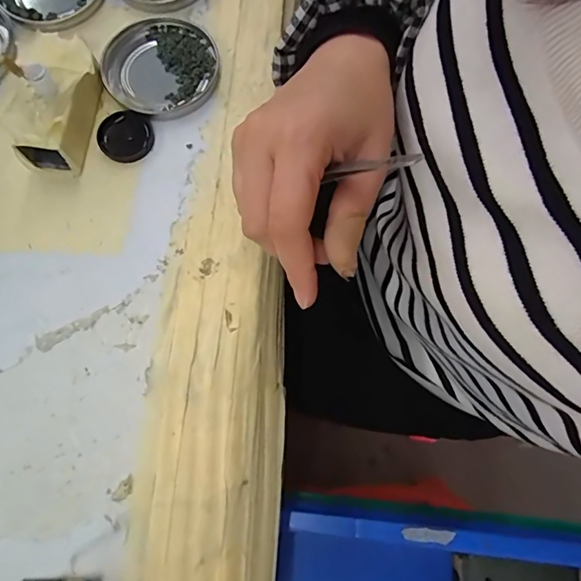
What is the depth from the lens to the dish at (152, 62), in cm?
32.8
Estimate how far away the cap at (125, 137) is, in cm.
31.3
